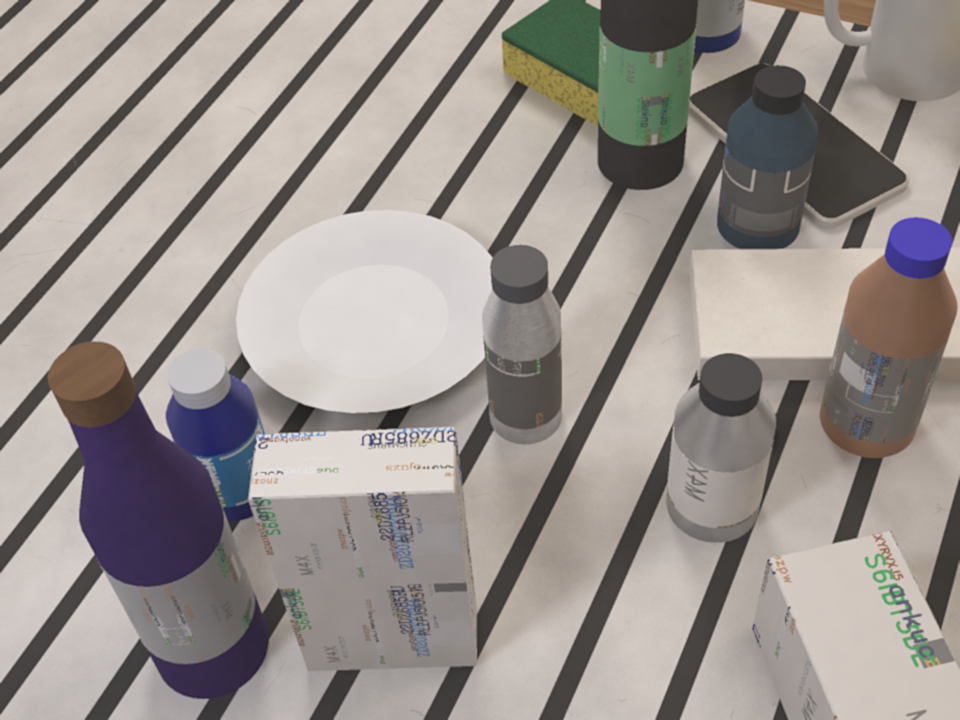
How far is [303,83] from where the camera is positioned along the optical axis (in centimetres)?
98.2

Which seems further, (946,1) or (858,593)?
(946,1)

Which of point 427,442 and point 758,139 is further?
point 758,139

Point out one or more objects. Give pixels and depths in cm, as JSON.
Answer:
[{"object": "bottle", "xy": [159, 531], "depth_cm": 55.7}]

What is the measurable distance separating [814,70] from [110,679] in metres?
0.643

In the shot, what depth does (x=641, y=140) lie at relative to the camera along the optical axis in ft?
2.803

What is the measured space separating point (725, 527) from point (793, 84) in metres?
0.267

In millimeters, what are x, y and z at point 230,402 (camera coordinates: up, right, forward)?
(-22, -130, 678)

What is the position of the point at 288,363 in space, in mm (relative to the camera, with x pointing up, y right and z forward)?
(-2, -116, 793)

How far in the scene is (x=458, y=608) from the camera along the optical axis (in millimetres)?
624

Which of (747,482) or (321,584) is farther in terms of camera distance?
(747,482)

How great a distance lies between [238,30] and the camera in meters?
1.028

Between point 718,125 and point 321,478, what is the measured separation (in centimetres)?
48.0

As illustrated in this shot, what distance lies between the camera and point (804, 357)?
2.497 feet

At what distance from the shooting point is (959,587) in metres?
0.685

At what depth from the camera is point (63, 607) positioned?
70.7 cm

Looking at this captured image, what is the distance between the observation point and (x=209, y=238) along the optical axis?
2.893ft

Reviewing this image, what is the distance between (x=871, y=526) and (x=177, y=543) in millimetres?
375
